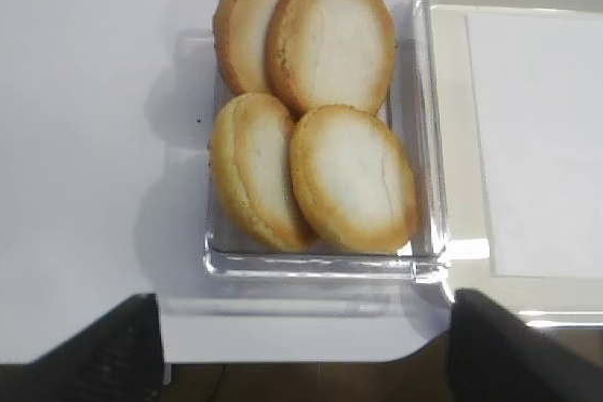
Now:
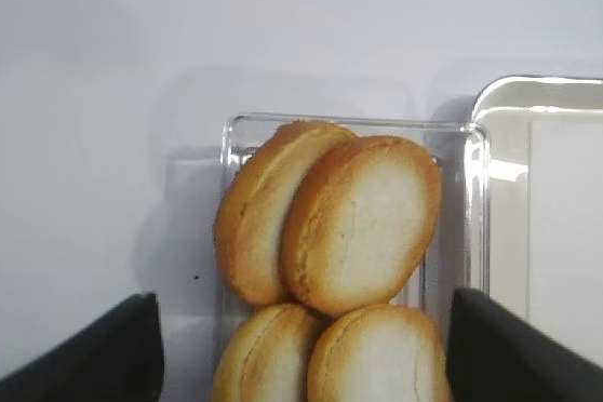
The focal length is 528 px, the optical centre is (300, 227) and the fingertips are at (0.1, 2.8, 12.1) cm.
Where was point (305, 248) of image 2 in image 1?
[284, 35]
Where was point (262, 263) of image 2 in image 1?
[251, 57]
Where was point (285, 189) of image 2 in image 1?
out of view
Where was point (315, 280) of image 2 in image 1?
[293, 67]
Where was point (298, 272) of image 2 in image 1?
[280, 58]
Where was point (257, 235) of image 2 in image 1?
[247, 27]
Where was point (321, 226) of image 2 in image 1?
[296, 21]
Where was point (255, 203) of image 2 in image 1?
out of view
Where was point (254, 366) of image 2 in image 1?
[245, 111]
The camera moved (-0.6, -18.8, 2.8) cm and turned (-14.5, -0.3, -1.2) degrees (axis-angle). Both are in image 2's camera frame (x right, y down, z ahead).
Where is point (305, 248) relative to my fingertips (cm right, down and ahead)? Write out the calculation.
Match in image 1: (284, 35)
Lens distortion: small
Corrected for the turn = (284, 35) rotated by (14.5, 0.3, 1.2) degrees = (291, -136)
Parallax in y = -136 − 248 = -384 px
Pixels from centre = -136 − 227 = -363 px
Depth = (focal length × move down − pixels from centre × move ahead) ÷ parallax = (528 × (-18.8) − (-363) × 2.8) ÷ (-384) = (-9926.4 − (-1016.4)) ÷ (-384) = -8910 ÷ (-384) = 23.2 cm
Right of the camera = (x − centre x) × depth ÷ focal length = (305 − 300) × 23.2 ÷ 528 = 0.2 cm
Down from the camera = (y − centre y) × depth ÷ focal length = (248 − 227) × 23.2 ÷ 528 = 0.9 cm
From the fingertips = (right, down, depth) − fingertips = (0.2, 0.9, 23.2) − (0.1, 2.8, 12.1) = (0.1, -1.9, 11.1) cm
Would closing now pinch that exact spot? no
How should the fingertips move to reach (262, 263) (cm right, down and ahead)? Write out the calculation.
Match in image 1: (251, 57)
Lens distortion: small
Corrected for the turn = (251, 57) rotated by (14.5, 0.3, 1.2) degrees = (253, -108)
Parallax in y = -108 − 263 = -371 px
Pixels from centre = -108 − 227 = -335 px
Depth = (focal length × move down − pixels from centre × move ahead) ÷ parallax = (528 × (-18.8) − (-335) × 2.8) ÷ (-371) = (-9926.4 − (-938)) ÷ (-371) = -8988.4 ÷ (-371) = 24.2 cm
Right of the camera = (x − centre x) × depth ÷ focal length = (262 − 300) × 24.2 ÷ 528 = -1.7 cm
Down from the camera = (y − centre y) × depth ÷ focal length = (263 − 227) × 24.2 ÷ 528 = 1.6 cm
From the fingertips = (right, down, depth) − fingertips = (-1.7, 1.6, 24.2) − (0.1, 2.8, 12.1) = (-1.8, -1.2, 12.1) cm
Would closing now pinch that exact spot? no
